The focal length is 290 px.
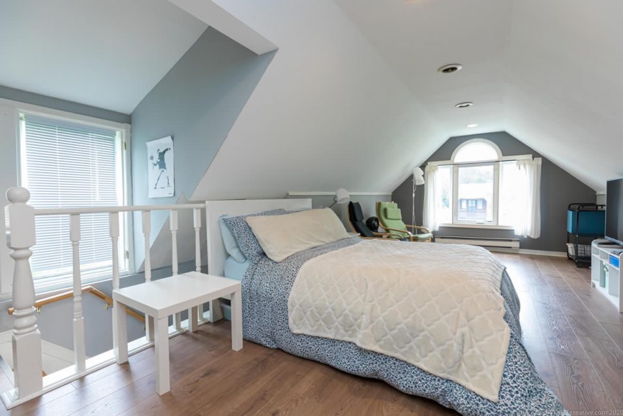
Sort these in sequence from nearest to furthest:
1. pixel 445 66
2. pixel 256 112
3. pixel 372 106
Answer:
pixel 256 112 < pixel 445 66 < pixel 372 106

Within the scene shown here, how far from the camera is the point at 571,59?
1696 mm

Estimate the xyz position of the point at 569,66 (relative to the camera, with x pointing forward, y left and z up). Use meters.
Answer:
(1.80, -1.63, 0.89)

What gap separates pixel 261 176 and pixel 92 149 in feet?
6.28

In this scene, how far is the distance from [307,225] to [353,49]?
1.46m

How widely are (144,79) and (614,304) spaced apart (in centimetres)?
487

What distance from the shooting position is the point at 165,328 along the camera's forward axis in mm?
1431

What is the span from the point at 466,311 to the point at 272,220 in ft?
4.93

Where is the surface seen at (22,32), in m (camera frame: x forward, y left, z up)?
(2.06, 2.09, 1.27)

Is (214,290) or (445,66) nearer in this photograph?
(214,290)

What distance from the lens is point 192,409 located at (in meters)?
1.34

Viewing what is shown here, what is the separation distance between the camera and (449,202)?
229 inches

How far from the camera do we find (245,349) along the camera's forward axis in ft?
6.24

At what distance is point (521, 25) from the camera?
6.02ft

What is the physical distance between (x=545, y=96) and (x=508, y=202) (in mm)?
3289

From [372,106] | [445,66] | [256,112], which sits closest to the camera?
[256,112]

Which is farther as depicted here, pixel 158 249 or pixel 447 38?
pixel 158 249

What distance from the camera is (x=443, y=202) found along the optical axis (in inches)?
233

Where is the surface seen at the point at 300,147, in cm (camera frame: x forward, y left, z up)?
(281, 11, 59)

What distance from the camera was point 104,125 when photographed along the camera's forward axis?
10.1ft

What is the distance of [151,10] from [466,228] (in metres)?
5.80

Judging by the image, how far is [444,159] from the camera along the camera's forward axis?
573cm

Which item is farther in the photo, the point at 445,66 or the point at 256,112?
the point at 445,66
